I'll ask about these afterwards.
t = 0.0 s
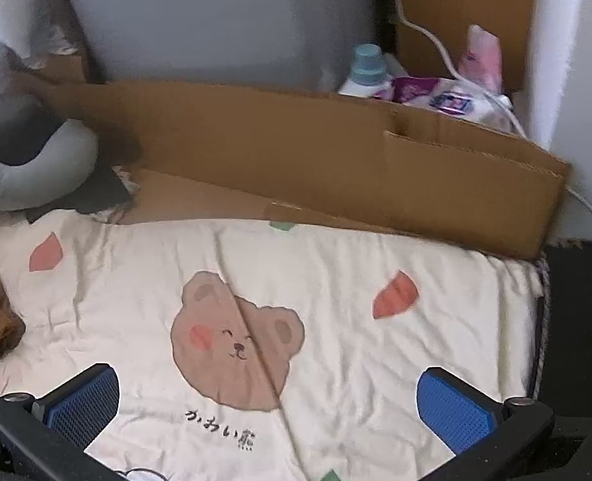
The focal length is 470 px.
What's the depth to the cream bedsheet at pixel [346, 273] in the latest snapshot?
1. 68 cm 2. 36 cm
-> 1.
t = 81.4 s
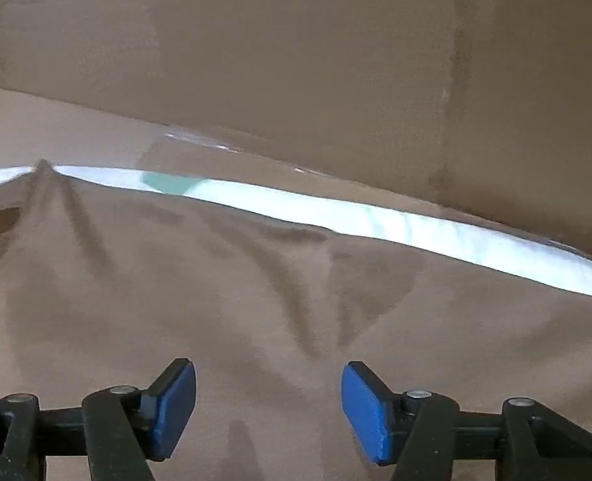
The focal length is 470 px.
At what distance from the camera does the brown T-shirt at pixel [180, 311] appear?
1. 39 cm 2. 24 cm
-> 2.
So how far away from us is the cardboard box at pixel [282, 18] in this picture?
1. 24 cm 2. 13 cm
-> 1.
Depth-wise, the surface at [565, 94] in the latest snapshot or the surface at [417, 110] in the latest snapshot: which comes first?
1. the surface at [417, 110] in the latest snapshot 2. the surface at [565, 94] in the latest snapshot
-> 2.
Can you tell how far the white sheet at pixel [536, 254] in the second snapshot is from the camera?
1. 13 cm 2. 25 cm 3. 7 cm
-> 2.
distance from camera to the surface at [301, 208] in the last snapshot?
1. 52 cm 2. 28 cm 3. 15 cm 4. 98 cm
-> 2.
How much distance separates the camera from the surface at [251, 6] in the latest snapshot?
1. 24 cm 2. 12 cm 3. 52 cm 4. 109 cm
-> 1.
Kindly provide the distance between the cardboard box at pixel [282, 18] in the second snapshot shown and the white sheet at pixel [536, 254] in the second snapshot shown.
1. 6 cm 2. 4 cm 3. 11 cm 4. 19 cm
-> 4.
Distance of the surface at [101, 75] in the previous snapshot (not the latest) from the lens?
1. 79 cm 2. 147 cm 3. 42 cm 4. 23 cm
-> 1.
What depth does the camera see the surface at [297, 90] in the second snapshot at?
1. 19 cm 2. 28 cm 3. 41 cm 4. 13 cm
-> 2.
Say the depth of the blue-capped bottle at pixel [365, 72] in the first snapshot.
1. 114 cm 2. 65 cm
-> 2.
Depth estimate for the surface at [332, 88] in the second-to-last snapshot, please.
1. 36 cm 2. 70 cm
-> 2.
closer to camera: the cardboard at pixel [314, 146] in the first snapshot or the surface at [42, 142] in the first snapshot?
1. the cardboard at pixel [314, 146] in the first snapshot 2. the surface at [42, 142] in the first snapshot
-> 1.
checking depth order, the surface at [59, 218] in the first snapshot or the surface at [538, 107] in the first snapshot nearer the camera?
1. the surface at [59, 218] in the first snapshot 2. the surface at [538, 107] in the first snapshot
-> 2.
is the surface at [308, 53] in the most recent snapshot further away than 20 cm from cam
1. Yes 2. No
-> 1.
